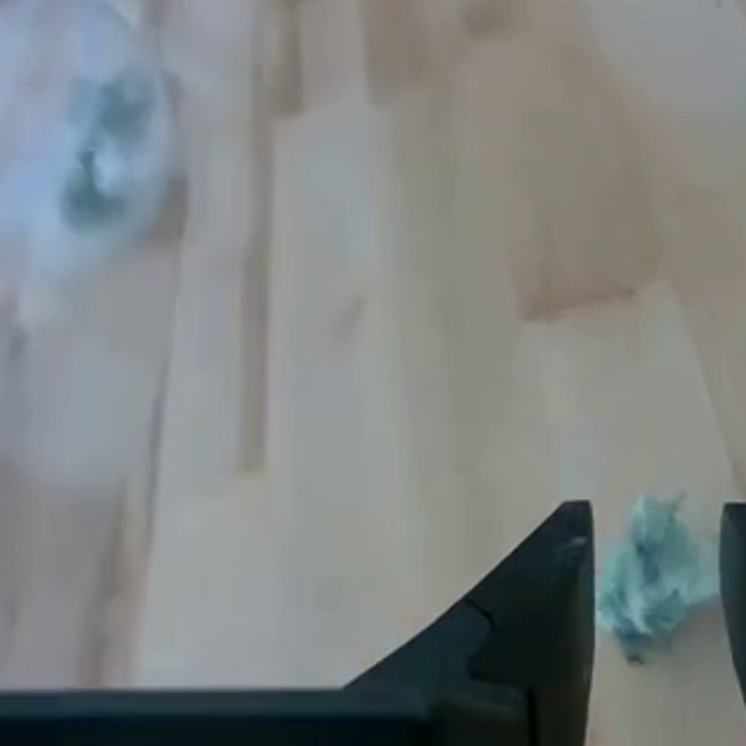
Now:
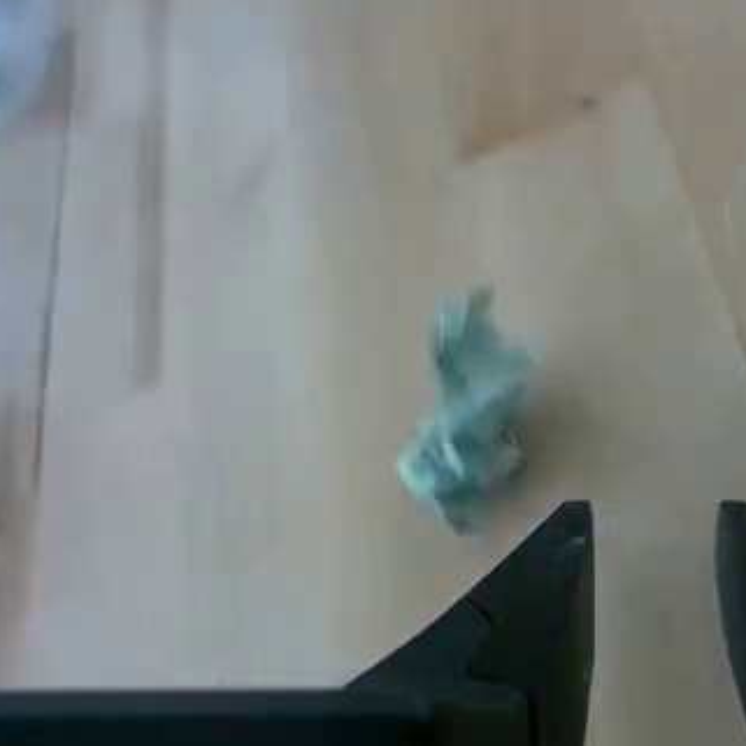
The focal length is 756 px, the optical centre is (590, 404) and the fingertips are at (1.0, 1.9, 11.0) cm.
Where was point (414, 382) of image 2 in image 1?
[484, 493]
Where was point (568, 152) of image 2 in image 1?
[611, 326]
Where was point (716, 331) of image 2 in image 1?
[718, 463]
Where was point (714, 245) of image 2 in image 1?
[719, 403]
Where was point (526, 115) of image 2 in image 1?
[578, 292]
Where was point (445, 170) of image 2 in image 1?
[513, 323]
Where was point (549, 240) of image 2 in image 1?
[595, 391]
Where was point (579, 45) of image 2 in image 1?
[621, 246]
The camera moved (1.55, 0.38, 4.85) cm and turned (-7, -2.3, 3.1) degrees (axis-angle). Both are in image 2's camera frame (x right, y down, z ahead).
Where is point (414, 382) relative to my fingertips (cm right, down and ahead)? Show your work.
Match in image 1: (484, 493)
Lens distortion: small
Without the rotation = (484, 493) rotated by (7, 2.3, -3.1) degrees = (518, 405)
Disparity in x = 518 - 414 = 104 px
Pixels from centre = 518 - 590 = -72 px
Depth = (focal length * move right - pixels from centre * move ahead) / disparity = (756 * 1.55 - (-72) * 4.85) / 104 = (1171.8 - (-349.2)) / 104 = 1521 / 104 = 14.6 cm
Right of the camera = (x - centre x) * depth / focal length = (414 - 590) * 14.6 / 756 = -3.4 cm
Down from the camera = (y - centre y) * depth / focal length = (382 - 404) * 14.6 / 756 = -0.4 cm
Offset = (right, down, depth) - fingertips = (-3.4, -0.4, 14.6) - (1.0, 1.9, 11.0) = (-4.4, -2.3, 3.6) cm
If I closed now, would that point be between the fingertips? no
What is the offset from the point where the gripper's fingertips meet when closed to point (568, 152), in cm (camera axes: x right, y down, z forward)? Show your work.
Match in image 1: (611, 326)
Lens distortion: small
Without the rotation = (611, 326) rotated by (7, 2.3, -3.1) degrees = (635, 229)
Disparity in y = 229 - 152 = 77 px
Pixels from centre = 229 - 404 = -175 px
Depth = (focal length * move down - pixels from centre * move ahead) / disparity = (756 * 0.38 - (-175) * 4.85) / 77 = (287.28 - (-848.75)) / 77 = 1136.03 / 77 = 14.8 cm
Right of the camera = (x - centre x) * depth / focal length = (568 - 590) * 14.8 / 756 = -0.4 cm
Down from the camera = (y - centre y) * depth / focal length = (152 - 404) * 14.8 / 756 = -4.9 cm
Offset = (right, down, depth) - fingertips = (-0.4, -4.9, 14.8) - (1.0, 1.9, 11.0) = (-1.4, -6.8, 3.8) cm
If I closed now, would that point be between the fingertips? no
